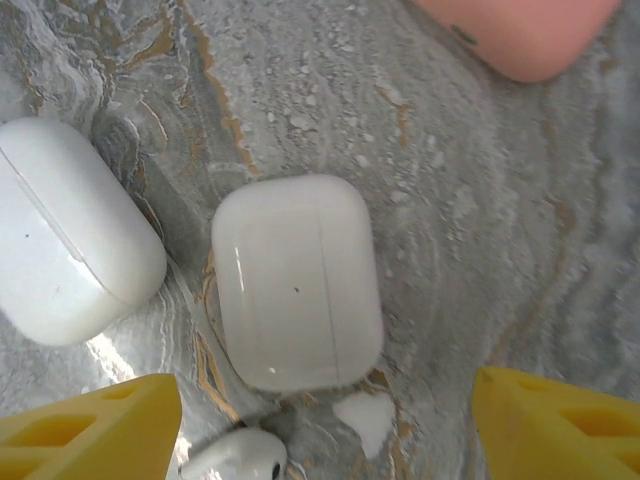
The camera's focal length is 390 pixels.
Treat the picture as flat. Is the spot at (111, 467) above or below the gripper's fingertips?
below
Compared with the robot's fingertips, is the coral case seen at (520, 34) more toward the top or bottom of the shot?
top
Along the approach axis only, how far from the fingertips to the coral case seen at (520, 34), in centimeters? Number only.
5.0
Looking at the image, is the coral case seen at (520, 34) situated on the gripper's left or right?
right
